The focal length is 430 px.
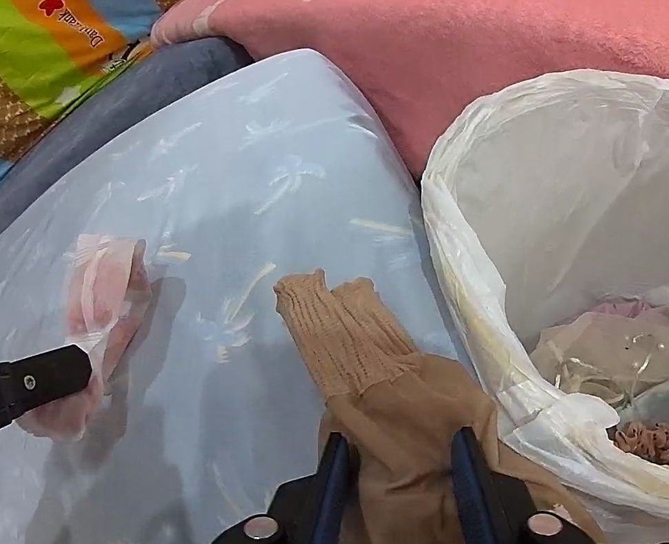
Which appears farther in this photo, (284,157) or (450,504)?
(284,157)

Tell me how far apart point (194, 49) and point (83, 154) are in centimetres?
27.6

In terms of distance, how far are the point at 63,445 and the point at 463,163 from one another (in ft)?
0.802

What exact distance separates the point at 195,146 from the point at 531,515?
1.141ft

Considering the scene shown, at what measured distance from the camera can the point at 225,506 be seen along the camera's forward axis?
13.3 cm

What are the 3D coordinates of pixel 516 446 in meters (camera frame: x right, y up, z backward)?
(0.048, -0.046, -0.099)

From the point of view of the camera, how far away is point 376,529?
0.095 metres

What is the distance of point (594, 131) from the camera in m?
0.219

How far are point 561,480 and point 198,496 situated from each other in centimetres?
12.6

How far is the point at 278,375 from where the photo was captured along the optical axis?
16.0cm

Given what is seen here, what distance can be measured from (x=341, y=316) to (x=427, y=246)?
59 mm

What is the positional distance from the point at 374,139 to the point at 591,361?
0.206 meters

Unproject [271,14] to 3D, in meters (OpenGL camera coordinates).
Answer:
(-0.099, 0.360, -0.514)

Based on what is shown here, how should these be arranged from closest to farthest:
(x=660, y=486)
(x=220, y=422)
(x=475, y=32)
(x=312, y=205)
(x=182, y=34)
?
(x=660, y=486) → (x=220, y=422) → (x=312, y=205) → (x=475, y=32) → (x=182, y=34)

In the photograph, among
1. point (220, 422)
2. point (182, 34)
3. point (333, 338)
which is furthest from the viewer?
point (182, 34)

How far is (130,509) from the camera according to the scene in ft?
0.474

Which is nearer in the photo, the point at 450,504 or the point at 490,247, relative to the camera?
the point at 450,504

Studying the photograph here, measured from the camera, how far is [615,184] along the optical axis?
239mm

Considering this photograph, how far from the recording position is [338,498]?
8.7 centimetres

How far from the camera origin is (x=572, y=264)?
0.295m

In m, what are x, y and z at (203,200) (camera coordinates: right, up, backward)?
(-0.085, 0.048, -0.268)

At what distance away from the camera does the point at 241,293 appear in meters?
0.197

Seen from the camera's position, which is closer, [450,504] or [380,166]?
[450,504]
